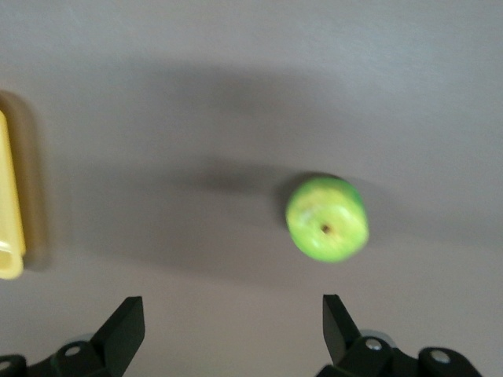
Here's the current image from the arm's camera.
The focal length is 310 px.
Operator: sideways and vertical correction to aim the gripper at the apple (centimetres)? Reply in plain English.
Robot: 8.0 cm right and 1.4 cm up in the end effector's frame.
Operator: Say the depth of the apple. Answer in centimetres. Tell me briefly.
Robot: Roughly 28.0 cm.
